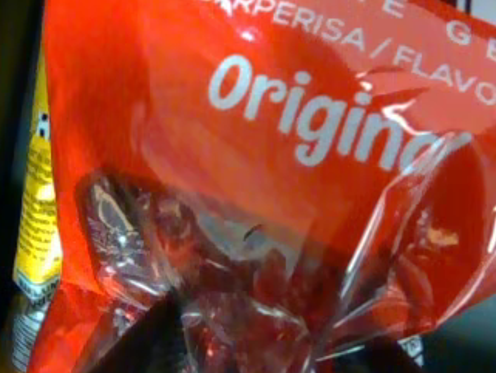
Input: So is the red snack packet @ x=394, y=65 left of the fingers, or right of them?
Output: Right
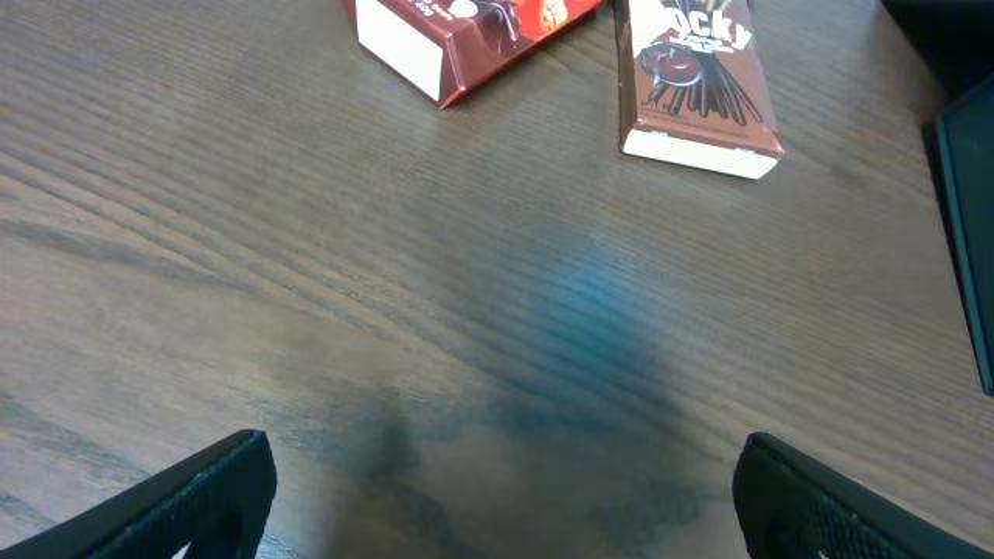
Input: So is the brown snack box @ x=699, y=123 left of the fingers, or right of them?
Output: Right
